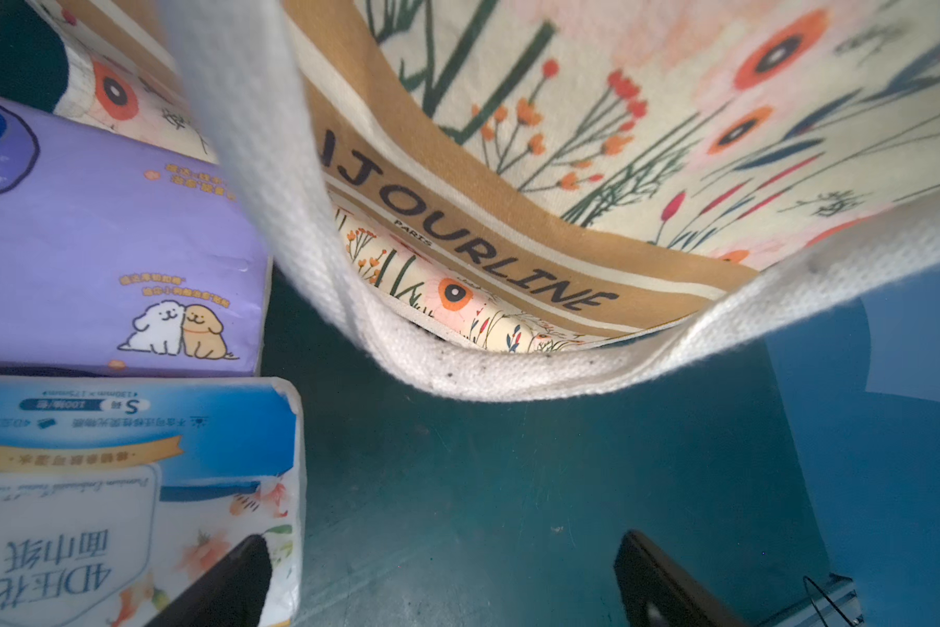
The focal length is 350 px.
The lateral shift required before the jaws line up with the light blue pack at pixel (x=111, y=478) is 4.3 inches to the left.
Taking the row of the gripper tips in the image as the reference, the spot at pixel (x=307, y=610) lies below it.
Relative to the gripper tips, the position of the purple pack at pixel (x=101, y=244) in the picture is higher.
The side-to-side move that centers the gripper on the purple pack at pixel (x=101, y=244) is 5.2 inches to the left.
